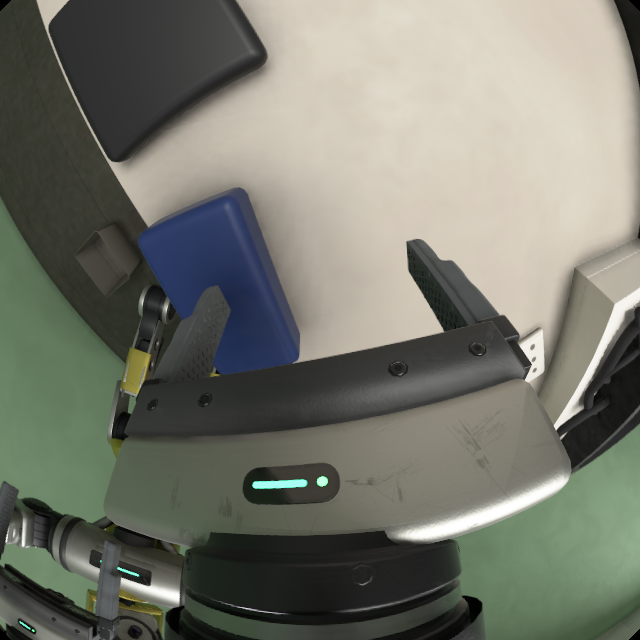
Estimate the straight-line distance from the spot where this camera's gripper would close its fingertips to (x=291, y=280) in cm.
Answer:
12.2

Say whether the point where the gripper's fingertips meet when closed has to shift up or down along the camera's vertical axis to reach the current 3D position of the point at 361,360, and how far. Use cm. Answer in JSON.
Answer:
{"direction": "down", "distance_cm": 3.5}

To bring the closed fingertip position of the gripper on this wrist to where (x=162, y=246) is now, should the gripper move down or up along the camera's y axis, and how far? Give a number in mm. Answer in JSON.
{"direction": "up", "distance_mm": 34}

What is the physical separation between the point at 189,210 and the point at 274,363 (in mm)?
169

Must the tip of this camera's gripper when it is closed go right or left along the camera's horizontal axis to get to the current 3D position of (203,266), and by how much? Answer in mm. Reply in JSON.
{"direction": "left", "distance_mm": 90}

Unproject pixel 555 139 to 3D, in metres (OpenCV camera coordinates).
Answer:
(0.251, -0.192, 0.158)

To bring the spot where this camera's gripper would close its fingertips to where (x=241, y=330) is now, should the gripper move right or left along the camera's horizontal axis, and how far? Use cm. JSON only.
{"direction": "left", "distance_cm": 6.9}

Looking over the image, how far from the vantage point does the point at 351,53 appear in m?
0.135

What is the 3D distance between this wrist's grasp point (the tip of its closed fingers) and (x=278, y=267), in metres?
0.118

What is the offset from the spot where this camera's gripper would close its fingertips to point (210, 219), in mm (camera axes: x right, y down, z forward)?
(-76, -49, 25)

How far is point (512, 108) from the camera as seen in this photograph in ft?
0.490

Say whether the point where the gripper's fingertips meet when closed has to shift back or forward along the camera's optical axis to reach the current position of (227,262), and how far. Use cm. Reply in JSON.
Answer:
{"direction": "forward", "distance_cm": 4.8}

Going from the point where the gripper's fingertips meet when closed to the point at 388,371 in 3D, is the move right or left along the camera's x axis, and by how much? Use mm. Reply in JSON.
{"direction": "right", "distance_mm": 20}

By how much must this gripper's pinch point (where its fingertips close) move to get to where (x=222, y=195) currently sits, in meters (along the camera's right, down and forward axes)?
(-0.068, -0.068, 0.025)

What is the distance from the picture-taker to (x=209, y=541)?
36 mm

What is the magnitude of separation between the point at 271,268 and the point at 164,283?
0.323ft

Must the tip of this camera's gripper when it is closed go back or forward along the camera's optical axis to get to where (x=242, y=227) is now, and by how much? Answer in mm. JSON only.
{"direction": "forward", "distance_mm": 35}

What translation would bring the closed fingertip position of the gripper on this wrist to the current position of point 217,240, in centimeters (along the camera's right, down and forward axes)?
(-7.3, -3.5, 3.6)

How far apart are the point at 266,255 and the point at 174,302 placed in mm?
95

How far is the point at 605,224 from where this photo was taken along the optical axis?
0.686 ft
